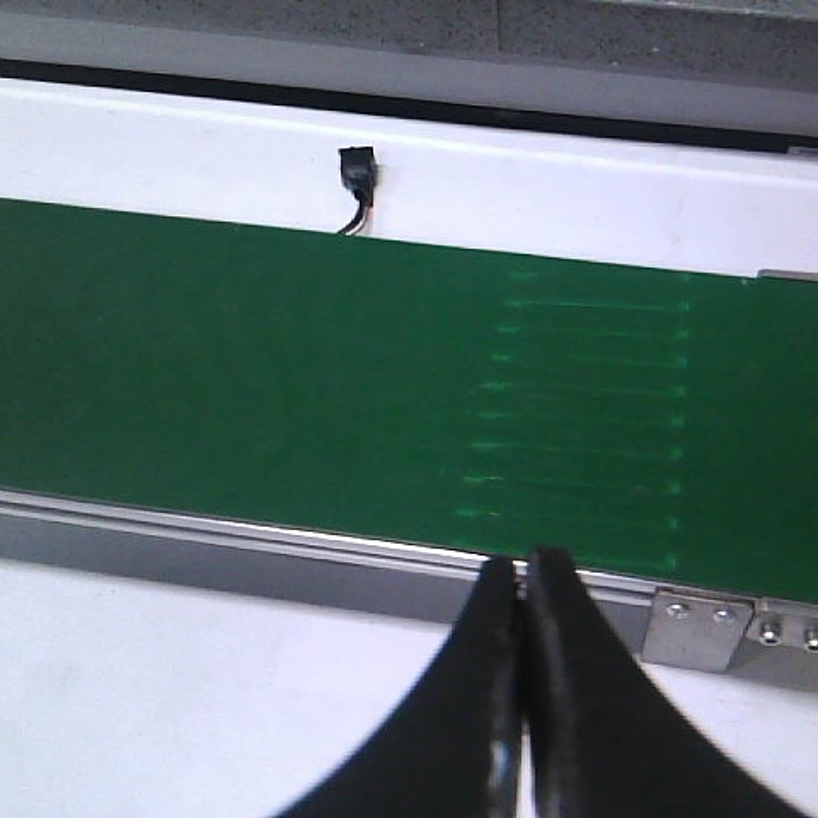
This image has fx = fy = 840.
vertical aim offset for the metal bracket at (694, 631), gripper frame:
Down 11.7 cm.
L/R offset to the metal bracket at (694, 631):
Right 5.8 cm.
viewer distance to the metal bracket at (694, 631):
30.2 cm.
